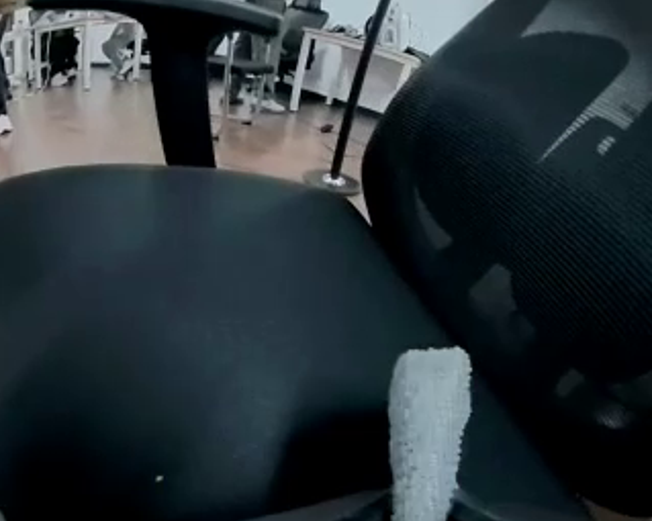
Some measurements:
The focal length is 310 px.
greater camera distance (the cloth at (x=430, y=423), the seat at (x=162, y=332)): seat
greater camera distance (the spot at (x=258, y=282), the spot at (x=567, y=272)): spot at (x=258, y=282)
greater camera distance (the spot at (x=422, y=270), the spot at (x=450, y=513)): spot at (x=422, y=270)
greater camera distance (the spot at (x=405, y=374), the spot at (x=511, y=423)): spot at (x=511, y=423)
